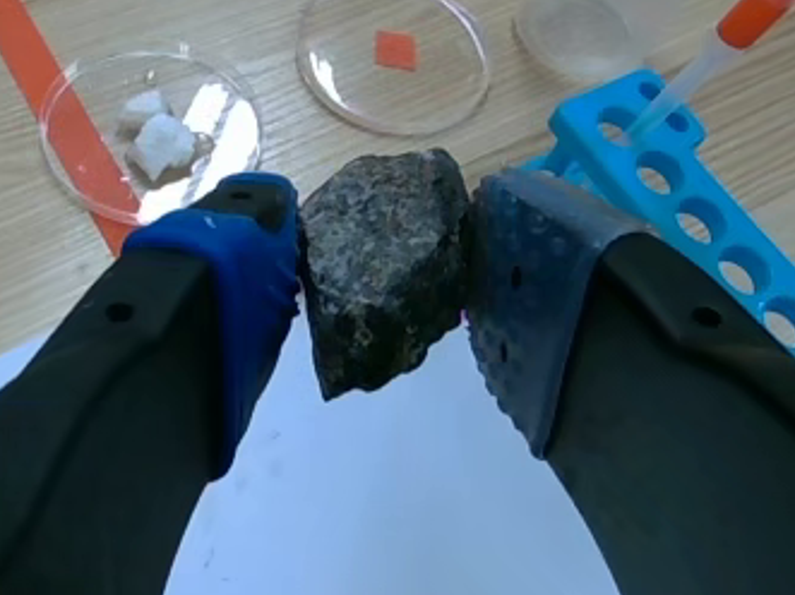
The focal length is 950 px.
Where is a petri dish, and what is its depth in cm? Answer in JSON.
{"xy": [387, 53], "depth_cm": 44.5}
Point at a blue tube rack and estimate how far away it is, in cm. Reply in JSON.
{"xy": [608, 161], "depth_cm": 33.5}
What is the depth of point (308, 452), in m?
0.339
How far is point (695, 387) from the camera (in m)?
0.096
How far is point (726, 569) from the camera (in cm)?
9.3
